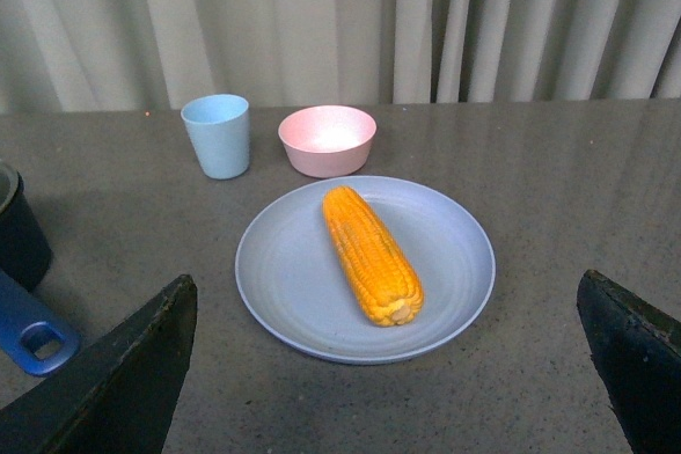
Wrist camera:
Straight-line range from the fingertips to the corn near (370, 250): 28 centimetres.
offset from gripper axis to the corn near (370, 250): 1 centimetre to the right and 17 centimetres down.
